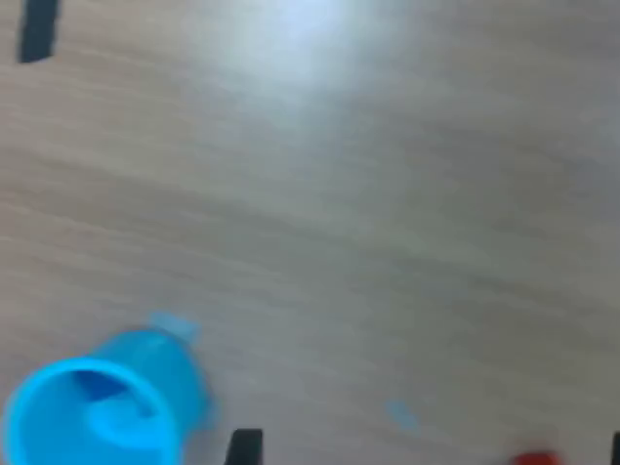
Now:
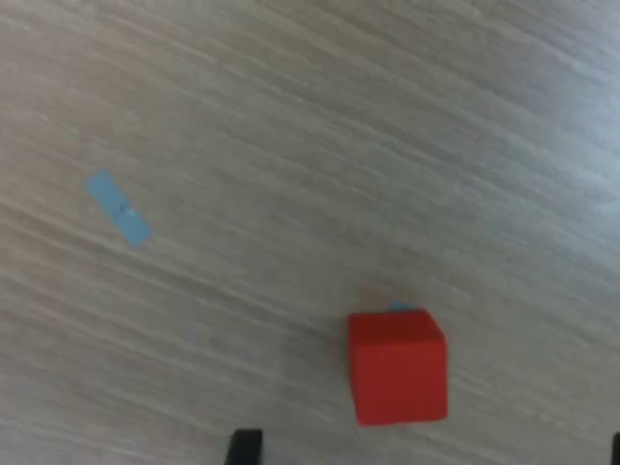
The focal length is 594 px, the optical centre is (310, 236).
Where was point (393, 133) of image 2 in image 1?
[531, 369]
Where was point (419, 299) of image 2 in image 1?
[556, 445]
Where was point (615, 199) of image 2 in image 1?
out of view
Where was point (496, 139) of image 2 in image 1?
[584, 367]
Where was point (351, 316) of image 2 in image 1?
[521, 456]
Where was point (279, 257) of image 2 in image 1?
[481, 430]
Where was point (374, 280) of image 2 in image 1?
[531, 438]
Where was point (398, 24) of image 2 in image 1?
[527, 322]
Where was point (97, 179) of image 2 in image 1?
[392, 400]
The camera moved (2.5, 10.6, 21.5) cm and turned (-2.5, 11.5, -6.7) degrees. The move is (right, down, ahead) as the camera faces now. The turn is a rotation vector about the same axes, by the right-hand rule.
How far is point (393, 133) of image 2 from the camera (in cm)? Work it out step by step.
Same point in image 1: (531, 369)
Lens distortion: small
With the camera's turn undone = (531, 369) rotated by (2.5, -11.5, 6.7) degrees = (388, 353)
Shift in y = 353 - 133 = 220 px
Pixels from centre = 353 - 236 = 117 px
Depth = (focal length × move down - pixels from centre × move ahead) / shift = (594 × 10.6 - 117 × 21.5) / 220 = (6296.4 - 2515.5) / 220 = 3780.9 / 220 = 17.2 cm
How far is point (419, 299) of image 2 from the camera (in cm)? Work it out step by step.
Same point in image 1: (556, 445)
Lens distortion: small
With the camera's turn undone = (556, 445) rotated by (2.5, -11.5, 6.7) degrees = (401, 424)
Shift in y = 424 - 299 = 125 px
Pixels from centre = 424 - 236 = 188 px
Depth = (focal length × move down - pixels from centre × move ahead) / shift = (594 × 10.6 - 188 × 21.5) / 125 = (6296.4 - 4042) / 125 = 2254.4 / 125 = 18.0 cm
